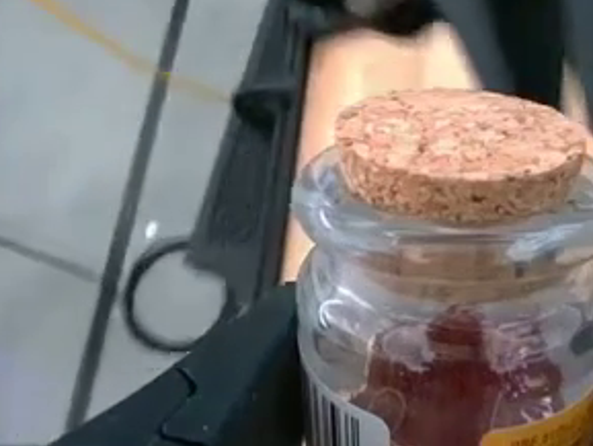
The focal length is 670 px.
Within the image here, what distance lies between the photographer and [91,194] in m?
2.260

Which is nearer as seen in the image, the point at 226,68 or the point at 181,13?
the point at 226,68

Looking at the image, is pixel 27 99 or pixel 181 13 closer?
pixel 181 13

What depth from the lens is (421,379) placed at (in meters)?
0.071

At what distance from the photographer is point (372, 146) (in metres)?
0.075

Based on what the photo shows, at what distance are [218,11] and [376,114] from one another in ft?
7.789

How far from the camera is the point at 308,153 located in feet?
2.159

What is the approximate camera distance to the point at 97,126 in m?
2.397

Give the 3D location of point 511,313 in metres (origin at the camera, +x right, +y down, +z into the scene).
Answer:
(0.023, 0.009, 0.068)

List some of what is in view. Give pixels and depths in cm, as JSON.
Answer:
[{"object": "cork-stoppered jar", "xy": [456, 333], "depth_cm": 6.9}]

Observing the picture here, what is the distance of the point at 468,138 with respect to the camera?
7.5 cm

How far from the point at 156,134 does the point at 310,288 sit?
219.6 centimetres

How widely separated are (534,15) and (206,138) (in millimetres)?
1957

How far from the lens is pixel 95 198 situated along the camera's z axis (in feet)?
7.339

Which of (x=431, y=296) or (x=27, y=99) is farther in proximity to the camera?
(x=27, y=99)

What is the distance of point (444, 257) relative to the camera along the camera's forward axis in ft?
0.219

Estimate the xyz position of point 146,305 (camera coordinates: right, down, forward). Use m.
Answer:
(-0.394, 0.217, 1.853)

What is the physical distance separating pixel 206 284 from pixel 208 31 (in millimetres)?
971
